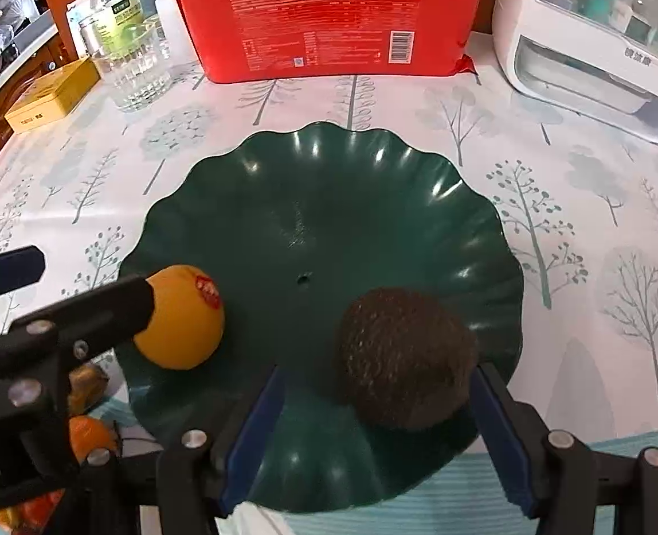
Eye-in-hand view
Prompt: Could you estimate how far the avocado at x=404, y=359 is from the camera? Use inches. Roughly is fine. Write numbers in words. Don't guess: give NOT_FOUND if it isn't shown.
Response: five inches

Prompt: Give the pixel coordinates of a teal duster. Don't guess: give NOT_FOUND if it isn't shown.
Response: NOT_FOUND

